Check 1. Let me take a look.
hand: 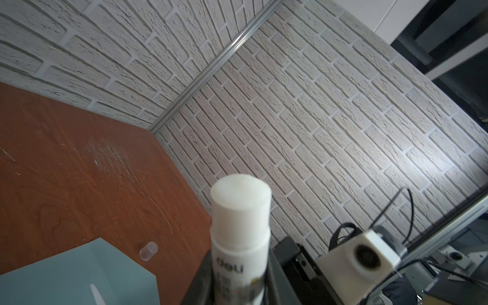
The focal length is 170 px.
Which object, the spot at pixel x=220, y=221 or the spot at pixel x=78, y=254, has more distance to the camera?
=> That would be the spot at pixel x=78, y=254.
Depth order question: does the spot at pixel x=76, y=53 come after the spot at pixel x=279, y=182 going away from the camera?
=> No
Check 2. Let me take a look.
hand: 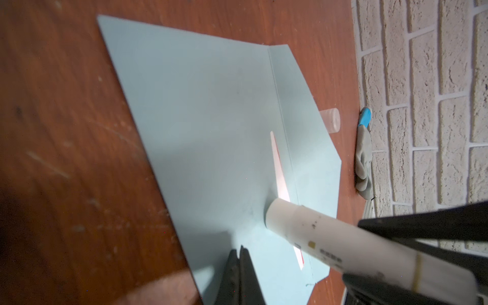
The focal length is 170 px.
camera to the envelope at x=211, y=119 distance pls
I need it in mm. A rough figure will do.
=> Maybe 92 mm.
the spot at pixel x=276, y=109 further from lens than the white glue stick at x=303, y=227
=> Yes
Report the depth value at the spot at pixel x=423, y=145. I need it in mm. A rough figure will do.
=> It's about 452 mm away.
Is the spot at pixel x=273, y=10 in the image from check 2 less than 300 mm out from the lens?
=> Yes
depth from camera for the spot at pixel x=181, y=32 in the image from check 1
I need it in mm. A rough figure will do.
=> Approximately 591 mm.
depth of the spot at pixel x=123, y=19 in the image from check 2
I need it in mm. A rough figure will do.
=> The depth is 65 mm.
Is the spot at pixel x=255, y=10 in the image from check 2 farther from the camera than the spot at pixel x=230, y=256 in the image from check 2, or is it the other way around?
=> It's the spot at pixel x=255, y=10 in the image from check 2.
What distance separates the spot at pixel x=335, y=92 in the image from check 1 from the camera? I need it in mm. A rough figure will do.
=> It's roughly 684 mm from the lens.
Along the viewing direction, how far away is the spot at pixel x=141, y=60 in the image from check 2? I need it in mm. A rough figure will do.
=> It's 68 mm away.
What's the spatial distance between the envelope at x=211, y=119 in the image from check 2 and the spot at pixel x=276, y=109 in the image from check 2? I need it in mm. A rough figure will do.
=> About 69 mm.
